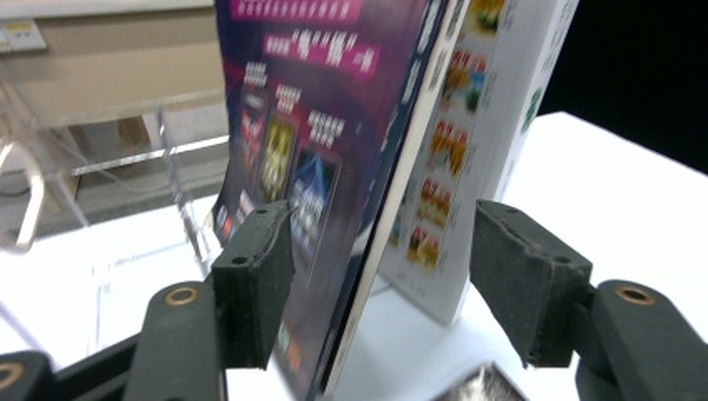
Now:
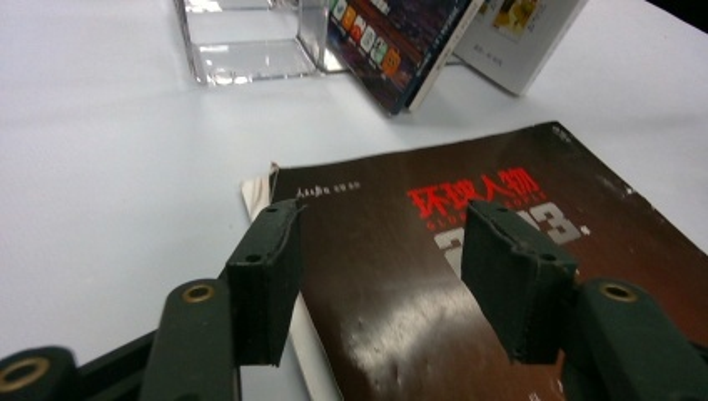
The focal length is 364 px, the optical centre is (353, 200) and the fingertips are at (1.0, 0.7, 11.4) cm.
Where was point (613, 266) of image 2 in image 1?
out of view
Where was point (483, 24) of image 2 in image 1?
[398, 256]
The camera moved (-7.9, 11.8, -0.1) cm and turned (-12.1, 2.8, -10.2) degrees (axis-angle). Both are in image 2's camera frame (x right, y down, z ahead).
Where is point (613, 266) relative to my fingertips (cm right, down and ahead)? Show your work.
In image 1: out of view, so can't triangulate
Depth ≈ 17.5 cm
Right of the camera ≈ 12.7 cm
Down from the camera ≈ 3.2 cm
From the fingertips = (right, down, depth) − fingertips = (12.7, 3.2, 17.5) − (1.0, 0.7, 11.4) = (11.7, 2.5, 6.1) cm
Between the fingers? no
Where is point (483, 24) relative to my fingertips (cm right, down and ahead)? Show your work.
In image 1: (398, 256)
Lens distortion: small
Corrected for the turn = (398, 256) rotated by (12.1, -2.8, 10.2) degrees = (376, 184)
Shift in y = 184 − 24 = 160 px
Pixels from centre = 184 − 200 = -16 px
Depth = (focal length × move down − pixels from centre × move ahead) ÷ shift = (364 × 11.8 − (-16) × (-0.1)) ÷ 160 = (4295.2 − 1.6) ÷ 160 = 4293.6 ÷ 160 = 26.8 cm
Right of the camera ≈ 9.7 cm
Down from the camera ≈ -13.2 cm
From the fingertips = (right, down, depth) − fingertips = (9.7, -13.2, 26.8) − (1.0, 0.7, 11.4) = (8.7, -13.9, 15.4) cm
Between the fingers? no
